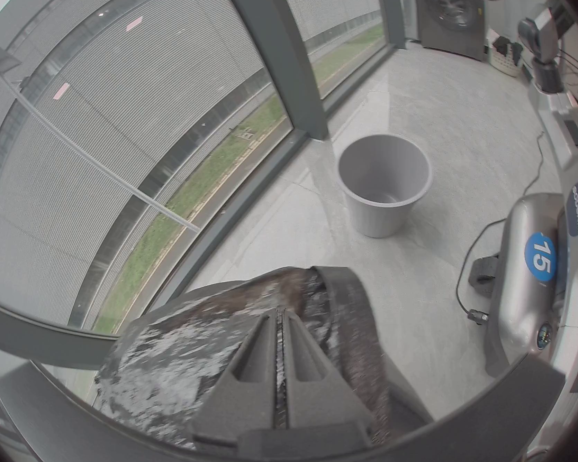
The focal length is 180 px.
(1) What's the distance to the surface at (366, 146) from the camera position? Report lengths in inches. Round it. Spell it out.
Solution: seventeen inches
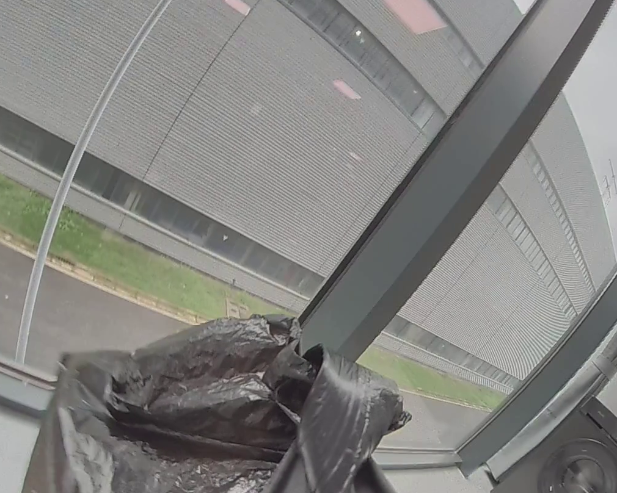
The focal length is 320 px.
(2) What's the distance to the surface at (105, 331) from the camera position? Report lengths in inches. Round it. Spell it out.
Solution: twenty-five inches
